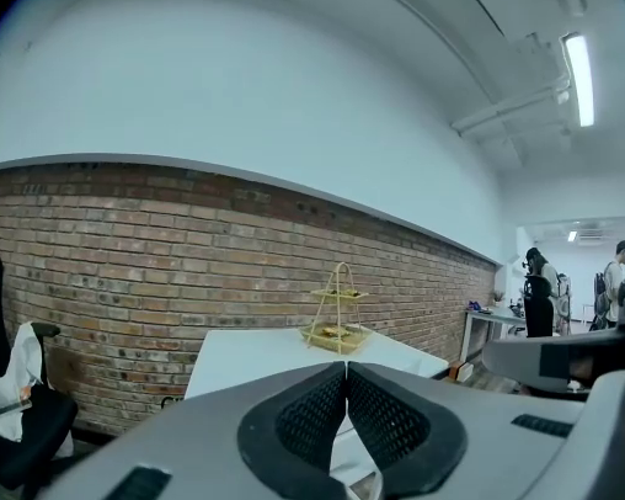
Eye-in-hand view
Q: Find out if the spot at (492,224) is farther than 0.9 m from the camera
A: Yes
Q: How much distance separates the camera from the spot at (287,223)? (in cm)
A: 92.3 cm
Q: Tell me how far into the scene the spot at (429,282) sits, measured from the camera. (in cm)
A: 131.3 cm
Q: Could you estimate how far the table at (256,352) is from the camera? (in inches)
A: 22.9 in
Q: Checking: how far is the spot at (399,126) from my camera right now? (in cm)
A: 112.3 cm
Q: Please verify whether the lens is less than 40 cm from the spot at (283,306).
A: No
